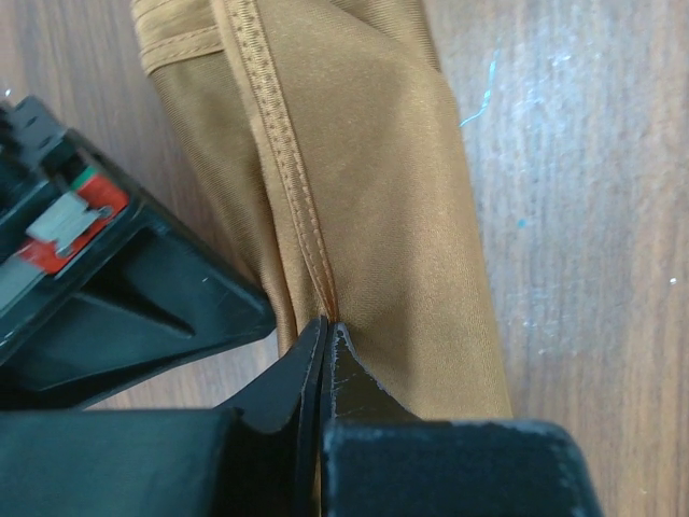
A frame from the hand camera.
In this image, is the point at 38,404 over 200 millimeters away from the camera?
no
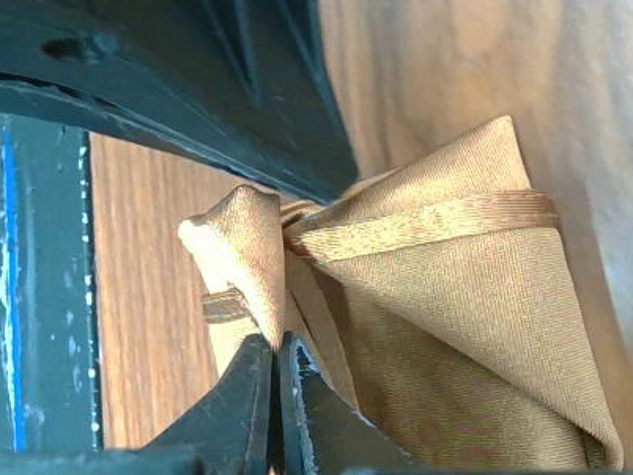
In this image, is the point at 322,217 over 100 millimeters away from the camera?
yes
